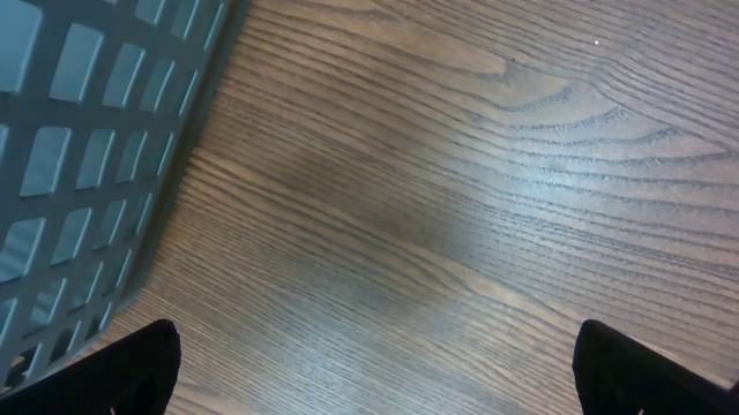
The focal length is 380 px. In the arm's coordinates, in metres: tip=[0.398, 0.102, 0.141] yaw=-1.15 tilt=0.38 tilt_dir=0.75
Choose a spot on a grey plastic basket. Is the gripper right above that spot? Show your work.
Grey plastic basket: pixel (111, 62)
Going straight down, the gripper lands at: (400, 238)
Error right in the image: about -0.107 m
Error up in the image: about 0.083 m
Image right, in the arm's axes = (cos(yaw), sin(yaw)) = (cos(-1.15), sin(-1.15)) = (0.408, -0.913)
Image up, in the arm's axes = (-sin(yaw), cos(yaw)) = (0.913, 0.408)
Move = error right * image right + error up * image up = -0.107 * (0.408, -0.913) + 0.083 * (0.913, 0.408) = (0.032, 0.132) m
Target = tip + move = (0.398, 0.102) + (0.032, 0.132) = (0.430, 0.234) m
Length of the move = sqrt(0.032^2 + 0.132^2) = 0.136 m
Lined up (within 0.02 m)? 0.136 >= 0.02, so no
